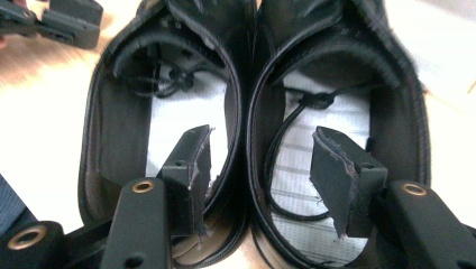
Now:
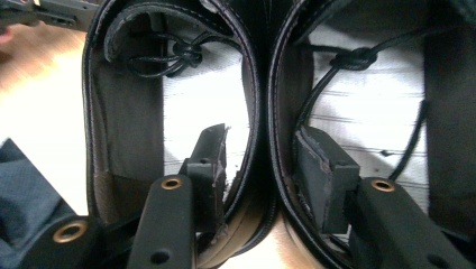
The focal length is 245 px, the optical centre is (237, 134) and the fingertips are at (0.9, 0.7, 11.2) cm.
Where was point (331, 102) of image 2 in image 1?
[298, 133]
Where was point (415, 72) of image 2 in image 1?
[363, 115]
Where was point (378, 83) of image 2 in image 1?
[336, 121]
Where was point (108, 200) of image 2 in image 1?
[98, 196]
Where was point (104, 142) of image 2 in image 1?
[98, 146]
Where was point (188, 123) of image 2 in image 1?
[168, 141]
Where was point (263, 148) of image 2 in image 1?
[240, 159]
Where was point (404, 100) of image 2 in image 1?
[355, 136]
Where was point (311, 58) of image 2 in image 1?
[283, 96]
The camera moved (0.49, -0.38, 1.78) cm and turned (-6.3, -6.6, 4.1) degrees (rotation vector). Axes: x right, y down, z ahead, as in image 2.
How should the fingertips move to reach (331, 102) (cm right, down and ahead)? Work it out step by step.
In image 1: (298, 133)
Lens distortion: small
With the camera's turn undone = (298, 133) rotated by (6.3, 6.6, -4.1) degrees = (328, 100)
Parallax in x = 328 - 331 = -3 px, too small to triangulate
Estimated depth ≈ 14.1 cm
Right of the camera = (x - centre x) · depth / focal length = (331 - 237) · 14.1 / 245 = 5.4 cm
Down from the camera = (y - centre y) · depth / focal length = (102 - 134) · 14.1 / 245 = -1.8 cm
From the fingertips = (right, down, depth) - fingertips = (5.4, -1.8, 14.1) - (0.9, 0.7, 11.2) = (4.5, -2.5, 2.9) cm
If I closed now, would that point be between the fingertips? no
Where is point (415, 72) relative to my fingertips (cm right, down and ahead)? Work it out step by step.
In image 1: (363, 115)
Lens distortion: small, but there's too little parallax to triangulate reliably
Estimated depth ≈ 13.1 cm
Right of the camera ≈ 9.7 cm
Down from the camera ≈ -3.4 cm
From the fingertips = (right, down, depth) - fingertips = (9.7, -3.4, 13.1) - (0.9, 0.7, 11.2) = (8.8, -4.1, 1.9) cm
If I closed now, would that point be between the fingertips? no
